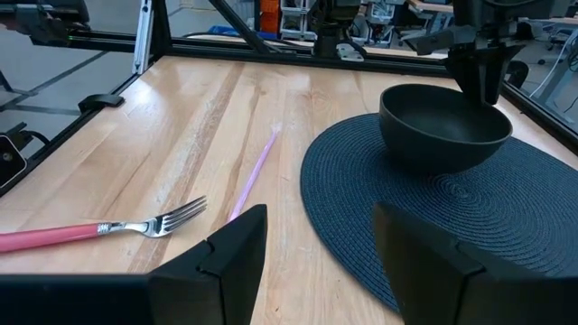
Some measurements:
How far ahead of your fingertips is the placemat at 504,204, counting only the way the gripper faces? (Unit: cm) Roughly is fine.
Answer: Still 20 centimetres.
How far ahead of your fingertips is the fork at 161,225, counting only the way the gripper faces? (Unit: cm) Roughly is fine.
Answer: Still 15 centimetres.
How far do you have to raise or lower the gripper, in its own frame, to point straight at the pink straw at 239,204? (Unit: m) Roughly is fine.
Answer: The gripper should go 0.09 metres down.
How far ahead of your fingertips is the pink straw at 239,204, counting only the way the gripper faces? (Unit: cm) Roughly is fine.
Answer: Still 18 centimetres.
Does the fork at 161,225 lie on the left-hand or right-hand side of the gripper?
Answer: Confirmed: left.
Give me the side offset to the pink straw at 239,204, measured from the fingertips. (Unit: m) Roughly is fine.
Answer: My estimate is 0.06 metres to the left.
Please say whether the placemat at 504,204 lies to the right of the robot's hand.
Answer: Yep.
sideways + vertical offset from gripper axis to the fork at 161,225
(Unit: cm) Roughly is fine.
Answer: Aligning the claw with the fork at 161,225 in the end effector's frame takes 13 centimetres to the left and 10 centimetres down.
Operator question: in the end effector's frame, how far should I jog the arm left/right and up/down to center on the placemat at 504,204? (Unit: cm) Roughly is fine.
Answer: Shift 24 centimetres to the right and 11 centimetres down.
